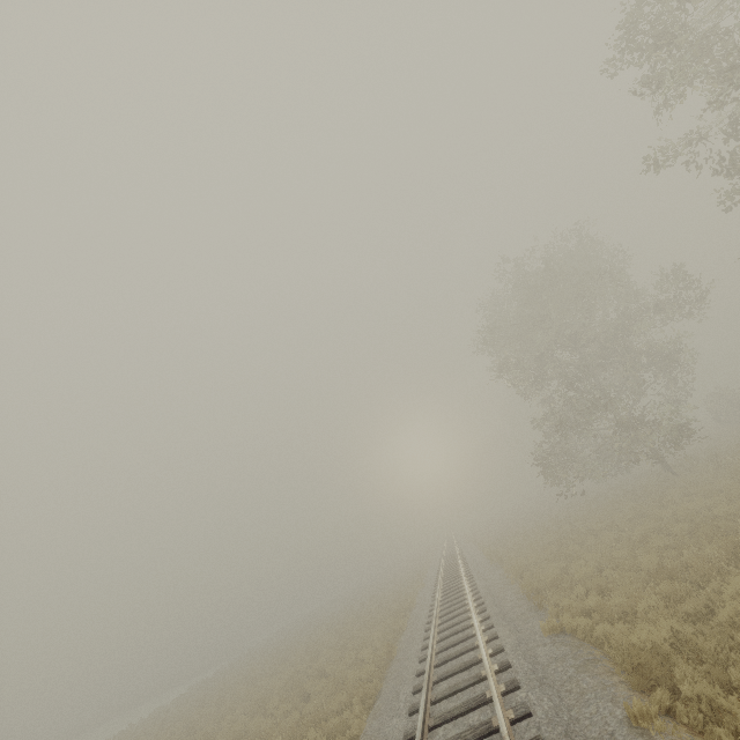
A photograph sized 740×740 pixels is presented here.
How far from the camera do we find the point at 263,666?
27.0 metres

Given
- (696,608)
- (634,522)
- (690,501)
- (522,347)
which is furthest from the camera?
(522,347)

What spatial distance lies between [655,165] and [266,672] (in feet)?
112

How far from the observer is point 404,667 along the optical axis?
1184 cm

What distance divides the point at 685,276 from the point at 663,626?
817 inches

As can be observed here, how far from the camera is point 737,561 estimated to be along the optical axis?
8.91 m

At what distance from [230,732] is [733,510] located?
63.3 feet

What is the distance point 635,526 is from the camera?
51.8 ft

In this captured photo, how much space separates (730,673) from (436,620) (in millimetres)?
10835

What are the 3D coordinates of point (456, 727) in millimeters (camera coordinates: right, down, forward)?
(1581, 6570, 6793)

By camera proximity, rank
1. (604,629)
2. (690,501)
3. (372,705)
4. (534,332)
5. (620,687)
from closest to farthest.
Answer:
(620,687), (604,629), (372,705), (690,501), (534,332)

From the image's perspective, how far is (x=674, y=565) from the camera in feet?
33.4

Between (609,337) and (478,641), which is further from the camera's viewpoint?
(609,337)

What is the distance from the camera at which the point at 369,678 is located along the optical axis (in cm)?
1316

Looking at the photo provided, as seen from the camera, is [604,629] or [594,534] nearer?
[604,629]

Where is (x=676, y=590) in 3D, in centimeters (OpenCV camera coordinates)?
(689, 494, 830)

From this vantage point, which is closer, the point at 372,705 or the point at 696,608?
the point at 696,608

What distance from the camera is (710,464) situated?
21.0 meters

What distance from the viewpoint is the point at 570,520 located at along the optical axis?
24.8 metres

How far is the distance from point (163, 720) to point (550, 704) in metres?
28.6
